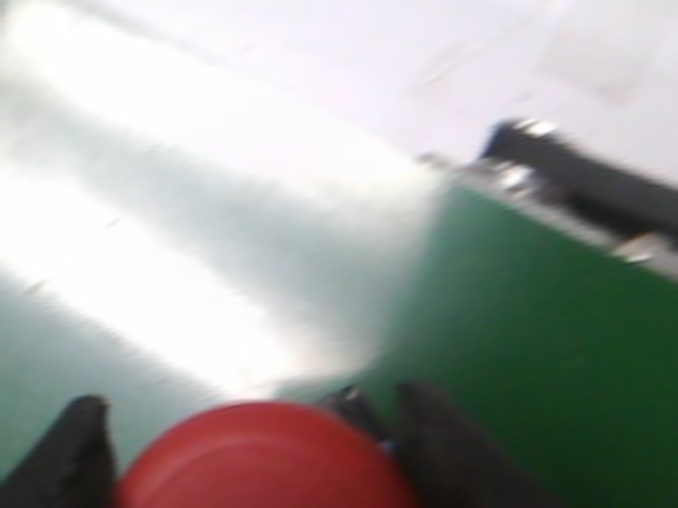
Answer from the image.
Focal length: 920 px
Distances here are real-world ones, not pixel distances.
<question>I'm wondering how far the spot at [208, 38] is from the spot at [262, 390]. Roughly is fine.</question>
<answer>Best guess: 14 cm.</answer>
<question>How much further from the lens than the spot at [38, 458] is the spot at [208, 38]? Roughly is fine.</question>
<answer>About 20 cm.</answer>
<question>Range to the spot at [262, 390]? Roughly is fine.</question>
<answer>The spot at [262, 390] sits about 21 cm away.</answer>
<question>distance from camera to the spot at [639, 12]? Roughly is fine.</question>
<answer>Estimated at 29 cm.</answer>
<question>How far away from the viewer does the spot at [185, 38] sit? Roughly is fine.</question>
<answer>Looks like 30 cm.</answer>
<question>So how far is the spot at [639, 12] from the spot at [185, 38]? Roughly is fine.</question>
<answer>That's roughly 14 cm.</answer>
